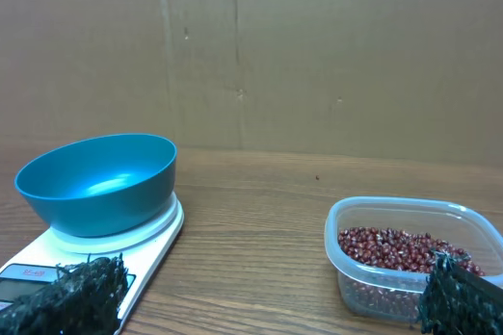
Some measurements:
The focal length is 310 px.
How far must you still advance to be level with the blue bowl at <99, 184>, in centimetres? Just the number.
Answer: 29.5
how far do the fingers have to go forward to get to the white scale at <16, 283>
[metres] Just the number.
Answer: 0.151
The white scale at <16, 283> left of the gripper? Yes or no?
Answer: Yes.
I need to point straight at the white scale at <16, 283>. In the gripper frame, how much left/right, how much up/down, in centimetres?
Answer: left 25.6, then down 16.3
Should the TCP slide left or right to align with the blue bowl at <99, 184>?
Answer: left
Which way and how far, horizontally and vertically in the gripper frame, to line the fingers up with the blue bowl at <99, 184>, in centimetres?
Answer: left 24.4, then down 13.2
